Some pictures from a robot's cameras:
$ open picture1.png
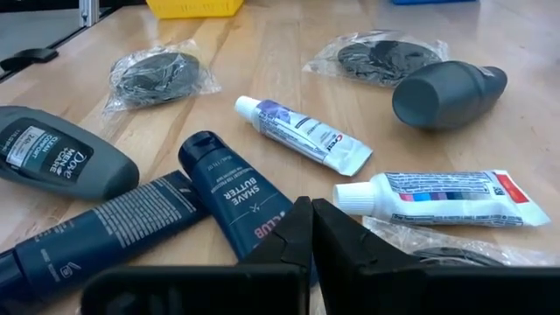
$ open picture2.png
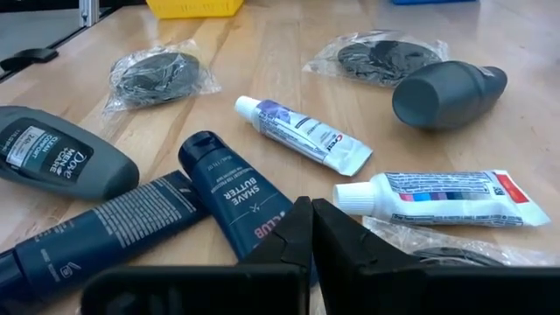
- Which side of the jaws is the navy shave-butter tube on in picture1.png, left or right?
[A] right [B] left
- B
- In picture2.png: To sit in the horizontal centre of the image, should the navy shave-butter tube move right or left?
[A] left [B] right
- B
